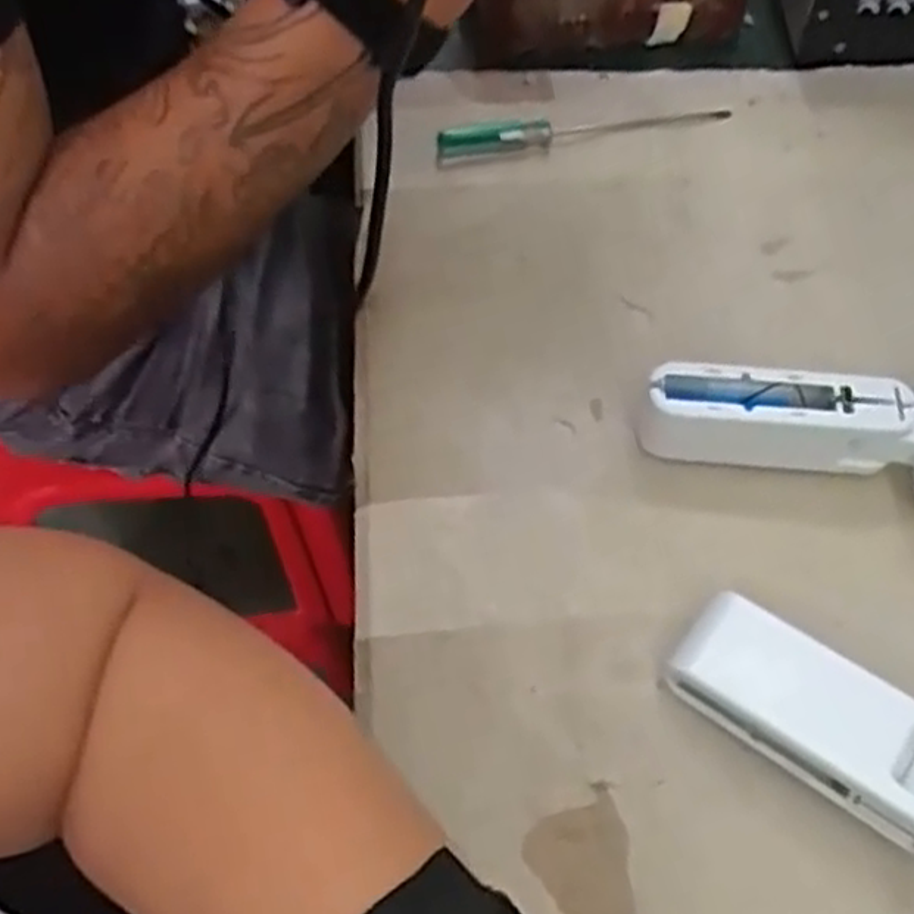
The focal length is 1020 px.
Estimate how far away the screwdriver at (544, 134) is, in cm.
50.5
